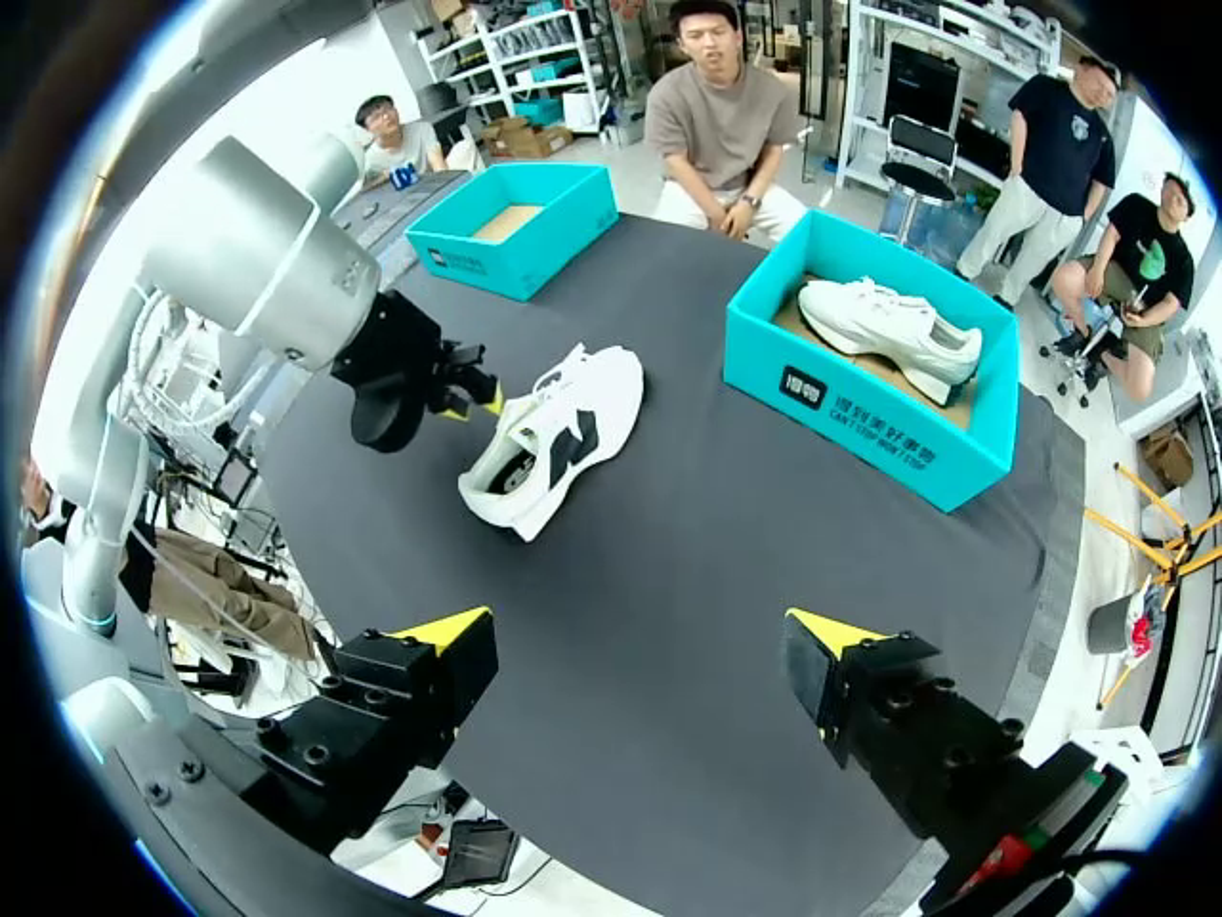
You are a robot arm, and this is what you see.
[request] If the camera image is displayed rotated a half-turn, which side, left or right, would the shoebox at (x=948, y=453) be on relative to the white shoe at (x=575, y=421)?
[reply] left
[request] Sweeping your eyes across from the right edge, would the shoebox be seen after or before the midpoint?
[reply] before
